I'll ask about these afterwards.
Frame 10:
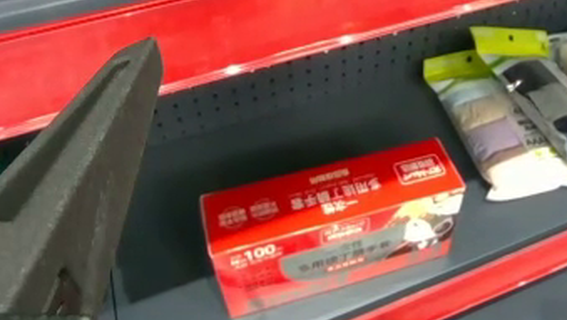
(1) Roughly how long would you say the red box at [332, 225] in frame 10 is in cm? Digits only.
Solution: 24.3
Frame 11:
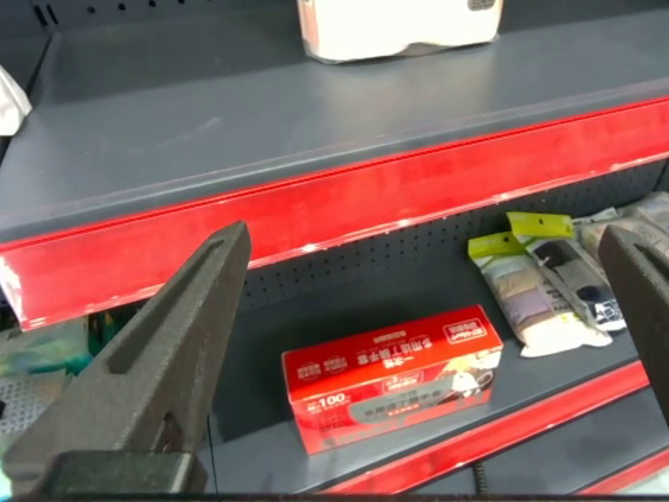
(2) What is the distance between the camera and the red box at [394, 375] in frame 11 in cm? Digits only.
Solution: 49.6
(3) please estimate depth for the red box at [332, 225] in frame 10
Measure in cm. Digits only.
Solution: 49.6
